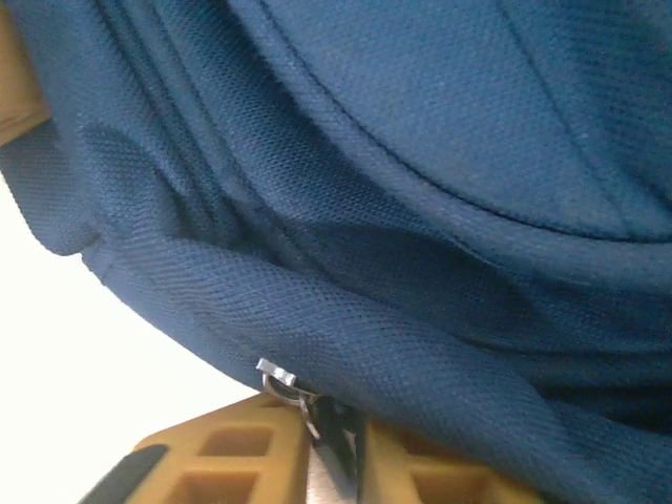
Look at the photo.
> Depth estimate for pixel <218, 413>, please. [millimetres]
It's roughly 74 millimetres from the lens.
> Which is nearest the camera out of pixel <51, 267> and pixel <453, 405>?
It's pixel <453, 405>.
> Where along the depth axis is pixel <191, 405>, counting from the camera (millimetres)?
114 millimetres or so.
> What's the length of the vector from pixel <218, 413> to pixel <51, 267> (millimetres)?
It comes to 93 millimetres.
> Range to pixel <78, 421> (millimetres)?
It's 121 millimetres away.
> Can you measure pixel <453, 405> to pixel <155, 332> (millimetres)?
They're about 96 millimetres apart.
